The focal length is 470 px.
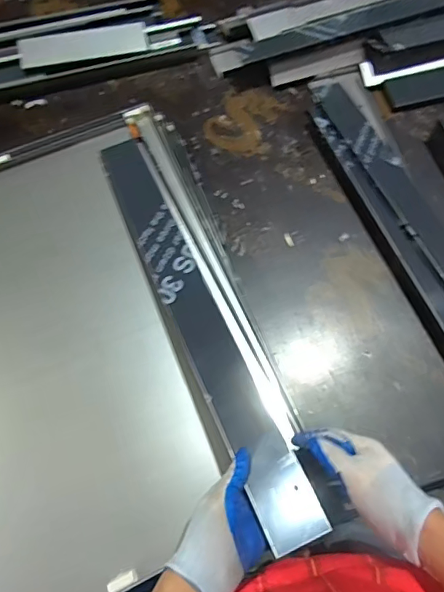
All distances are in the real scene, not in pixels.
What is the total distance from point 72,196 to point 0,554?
0.58m

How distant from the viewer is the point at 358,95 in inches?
35.21

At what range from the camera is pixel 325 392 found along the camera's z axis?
73.0cm

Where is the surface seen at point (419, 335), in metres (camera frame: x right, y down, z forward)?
(0.320, 0.064, 0.755)

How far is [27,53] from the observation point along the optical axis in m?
0.89

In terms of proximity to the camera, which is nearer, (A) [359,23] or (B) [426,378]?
(B) [426,378]

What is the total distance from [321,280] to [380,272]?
3.95 inches

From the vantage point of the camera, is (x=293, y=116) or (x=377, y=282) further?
(x=293, y=116)

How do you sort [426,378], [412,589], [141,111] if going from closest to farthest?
[412,589] → [426,378] → [141,111]

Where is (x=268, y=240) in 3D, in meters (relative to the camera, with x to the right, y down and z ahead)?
(0.082, -0.097, 0.824)

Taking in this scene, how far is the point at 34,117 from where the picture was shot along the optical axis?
0.92 m

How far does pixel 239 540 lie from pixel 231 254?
45.8 cm

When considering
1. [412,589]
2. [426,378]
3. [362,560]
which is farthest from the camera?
[426,378]

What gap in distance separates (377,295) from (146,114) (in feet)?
1.69

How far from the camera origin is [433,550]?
0.43m

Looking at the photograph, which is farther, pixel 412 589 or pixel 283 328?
pixel 283 328

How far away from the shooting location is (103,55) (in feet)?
3.00

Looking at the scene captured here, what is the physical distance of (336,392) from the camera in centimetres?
73.2

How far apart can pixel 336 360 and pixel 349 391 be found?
0.05 metres

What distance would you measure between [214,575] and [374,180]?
0.65 metres

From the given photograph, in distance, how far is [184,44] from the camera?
37.06 inches

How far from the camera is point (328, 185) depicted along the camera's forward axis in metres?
0.86

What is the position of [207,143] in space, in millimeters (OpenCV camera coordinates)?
(-27, -289, 886)
